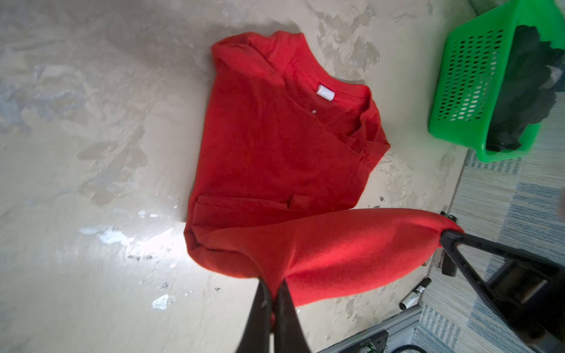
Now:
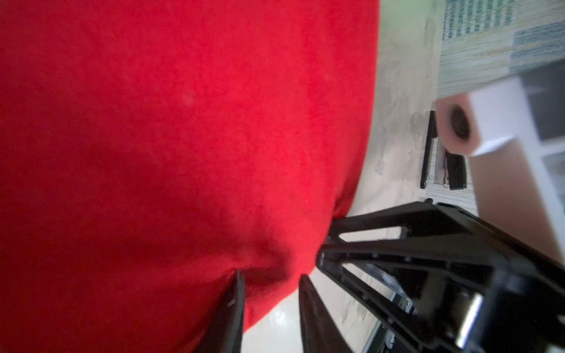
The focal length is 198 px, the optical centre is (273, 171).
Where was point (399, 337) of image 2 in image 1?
moved
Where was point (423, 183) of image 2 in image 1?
hidden
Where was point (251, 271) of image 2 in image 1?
moved
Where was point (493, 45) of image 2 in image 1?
[501, 183]
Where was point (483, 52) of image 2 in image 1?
[493, 185]
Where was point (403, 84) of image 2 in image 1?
[414, 188]
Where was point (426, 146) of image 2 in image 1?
hidden
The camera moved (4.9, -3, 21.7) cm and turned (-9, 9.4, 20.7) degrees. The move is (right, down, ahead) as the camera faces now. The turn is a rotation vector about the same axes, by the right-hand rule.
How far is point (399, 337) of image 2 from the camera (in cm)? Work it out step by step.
Match in image 1: it moved, so can't triangulate
Depth by eye: about 11.5 cm
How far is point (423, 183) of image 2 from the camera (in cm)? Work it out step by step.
Match in image 1: hidden, so can't triangulate
Depth by eye: about 40.2 cm
